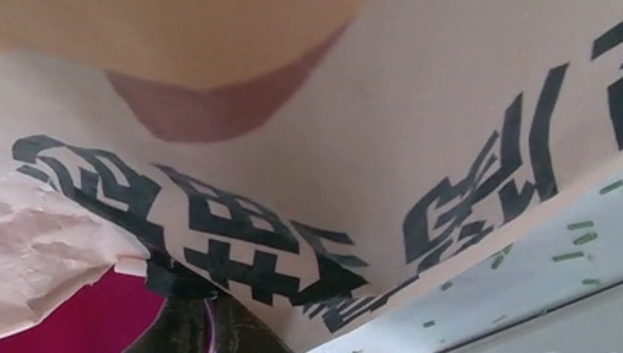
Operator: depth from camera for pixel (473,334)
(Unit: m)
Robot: I'd say 0.31 m.
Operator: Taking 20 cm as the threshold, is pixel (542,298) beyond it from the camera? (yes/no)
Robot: Yes.
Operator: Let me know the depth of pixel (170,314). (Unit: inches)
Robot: 4 in or so.
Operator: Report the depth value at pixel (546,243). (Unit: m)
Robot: 0.24 m, roughly.
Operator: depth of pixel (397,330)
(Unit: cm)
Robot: Maybe 28 cm.
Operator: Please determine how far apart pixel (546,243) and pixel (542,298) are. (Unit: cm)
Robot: About 5 cm apart.
